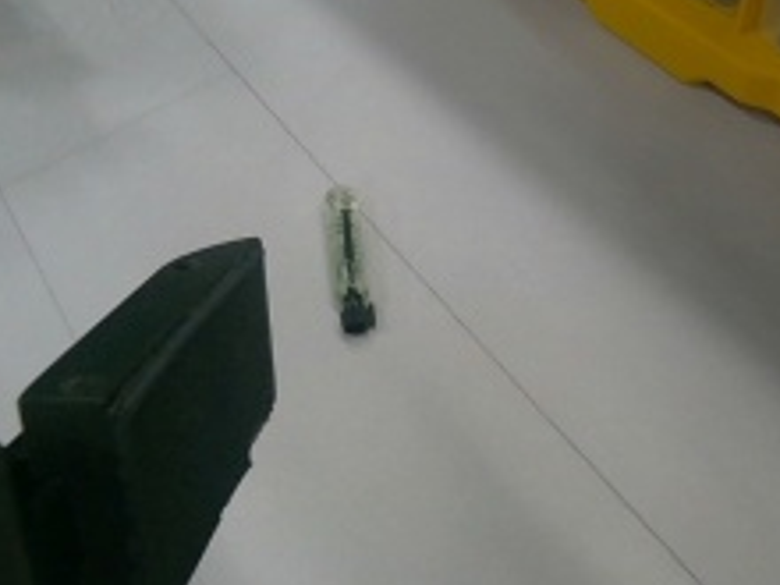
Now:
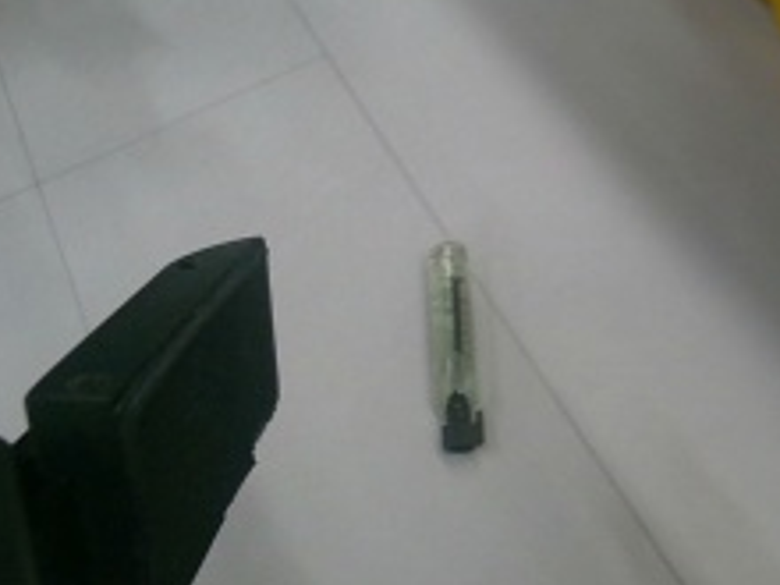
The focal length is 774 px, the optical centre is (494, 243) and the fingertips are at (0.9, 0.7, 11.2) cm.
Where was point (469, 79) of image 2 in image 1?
[351, 75]
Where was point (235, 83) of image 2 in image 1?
[162, 97]
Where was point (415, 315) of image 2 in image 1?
[317, 245]
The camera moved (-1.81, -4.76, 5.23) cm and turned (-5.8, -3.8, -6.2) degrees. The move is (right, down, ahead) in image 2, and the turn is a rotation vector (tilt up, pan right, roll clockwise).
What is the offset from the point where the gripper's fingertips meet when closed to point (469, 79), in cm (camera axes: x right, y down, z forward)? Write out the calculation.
Match in image 1: (351, 75)
Lens distortion: small
Corrected for the turn = (351, 75) rotated by (5.8, 3.8, 6.2) degrees = (424, -19)
Parallax in y = -19 - 79 = -98 px
Pixels from centre = -19 - 243 = -262 px
Depth = (focal length * move down - pixels from centre * move ahead) / parallax = (774 * (-4.76) - (-262) * 5.23) / (-98) = (-3684.24 - (-1370.26)) / (-98) = -2313.98 / (-98) = 23.6 cm
Right of the camera = (x - centre x) * depth / focal length = (469 - 494) * 23.6 / 774 = -0.8 cm
Down from the camera = (y - centre y) * depth / focal length = (79 - 243) * 23.6 / 774 = -5.0 cm
Offset = (right, down, depth) - fingertips = (-0.8, -5.0, 23.6) - (0.9, 0.7, 11.2) = (-1.7, -5.7, 12.4) cm
Between the fingers? no
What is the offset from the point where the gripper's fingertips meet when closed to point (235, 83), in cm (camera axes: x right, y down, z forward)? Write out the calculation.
Match in image 1: (162, 97)
Lens distortion: small
Corrected for the turn = (162, 97) rotated by (5.8, 3.8, 6.2) degrees = (235, -14)
Parallax in y = -14 - 83 = -97 px
Pixels from centre = -14 - 243 = -257 px
Depth = (focal length * move down - pixels from centre * move ahead) / parallax = (774 * (-4.76) - (-257) * 5.23) / (-97) = (-3684.24 - (-1344.11)) / (-97) = -2340.13 / (-97) = 24.1 cm
Right of the camera = (x - centre x) * depth / focal length = (235 - 494) * 24.1 / 774 = -8.1 cm
Down from the camera = (y - centre y) * depth / focal length = (83 - 243) * 24.1 / 774 = -5.0 cm
Offset = (right, down, depth) - fingertips = (-8.1, -5.0, 24.1) - (0.9, 0.7, 11.2) = (-9.0, -5.7, 12.9) cm
Between the fingers? no
